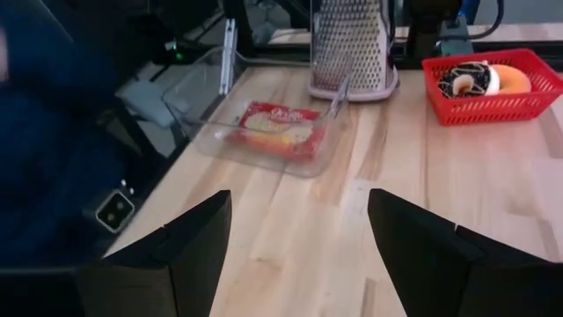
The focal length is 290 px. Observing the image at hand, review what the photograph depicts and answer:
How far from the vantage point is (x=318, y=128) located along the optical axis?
14.09 inches

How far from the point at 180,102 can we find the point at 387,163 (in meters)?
0.328

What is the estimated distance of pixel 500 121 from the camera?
1.344 ft

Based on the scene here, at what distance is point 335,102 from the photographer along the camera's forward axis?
0.366 m

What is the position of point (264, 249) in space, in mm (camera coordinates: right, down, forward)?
(-18, 109, 338)

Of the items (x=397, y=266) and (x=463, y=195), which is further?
(x=463, y=195)

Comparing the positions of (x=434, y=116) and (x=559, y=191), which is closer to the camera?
(x=559, y=191)

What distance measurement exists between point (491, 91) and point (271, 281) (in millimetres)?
375

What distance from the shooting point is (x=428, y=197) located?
1.140 feet

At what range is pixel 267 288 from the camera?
306 millimetres

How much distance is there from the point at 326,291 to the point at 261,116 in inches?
11.20

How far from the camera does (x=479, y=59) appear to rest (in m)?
0.443

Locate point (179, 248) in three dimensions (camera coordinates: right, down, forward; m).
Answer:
(-0.022, 0.020, 0.063)

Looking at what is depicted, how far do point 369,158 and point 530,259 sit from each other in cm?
35.6

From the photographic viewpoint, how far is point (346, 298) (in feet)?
0.940

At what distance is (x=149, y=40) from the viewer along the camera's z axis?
730 millimetres

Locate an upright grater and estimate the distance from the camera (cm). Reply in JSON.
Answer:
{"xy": [354, 46], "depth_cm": 44.6}

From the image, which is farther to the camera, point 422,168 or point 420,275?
point 422,168

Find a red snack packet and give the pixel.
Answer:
(276, 129)
